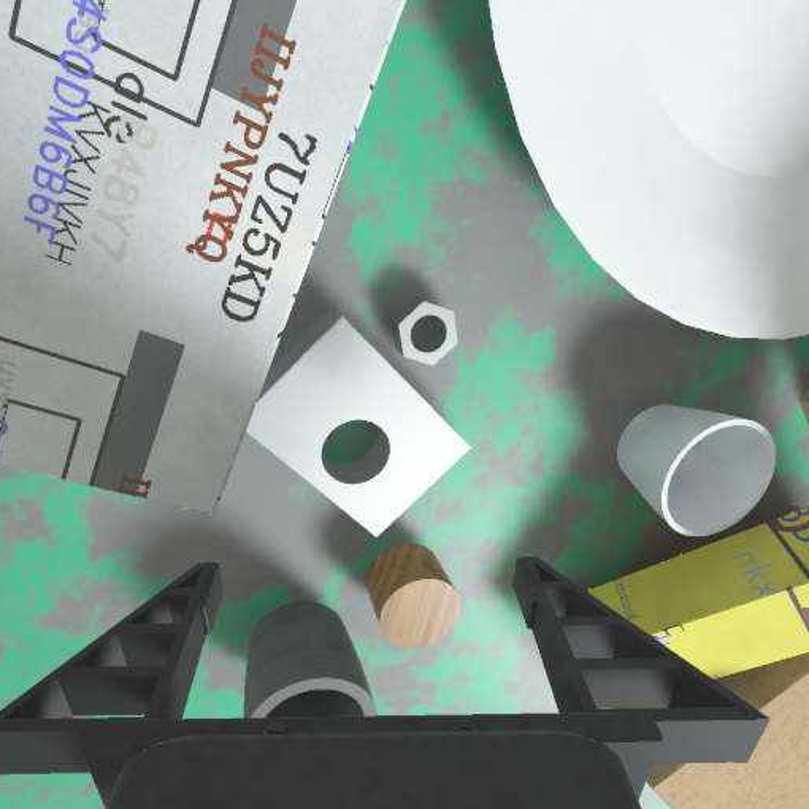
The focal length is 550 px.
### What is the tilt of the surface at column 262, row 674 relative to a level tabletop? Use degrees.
87 degrees.

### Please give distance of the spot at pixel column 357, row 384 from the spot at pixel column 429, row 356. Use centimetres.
2.8 centimetres.

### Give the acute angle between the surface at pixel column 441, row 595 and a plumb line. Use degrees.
90 degrees.

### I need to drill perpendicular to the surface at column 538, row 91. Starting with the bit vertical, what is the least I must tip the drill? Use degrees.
23 degrees.

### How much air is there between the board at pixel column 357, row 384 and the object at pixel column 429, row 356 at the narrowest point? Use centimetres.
0.5 centimetres.

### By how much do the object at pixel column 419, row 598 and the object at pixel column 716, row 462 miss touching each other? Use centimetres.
8.1 centimetres.

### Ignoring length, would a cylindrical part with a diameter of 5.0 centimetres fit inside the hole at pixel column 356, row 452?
Nope.

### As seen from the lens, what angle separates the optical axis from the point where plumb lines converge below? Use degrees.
26 degrees.

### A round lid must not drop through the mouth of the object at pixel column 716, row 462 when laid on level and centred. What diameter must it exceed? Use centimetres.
4.4 centimetres.

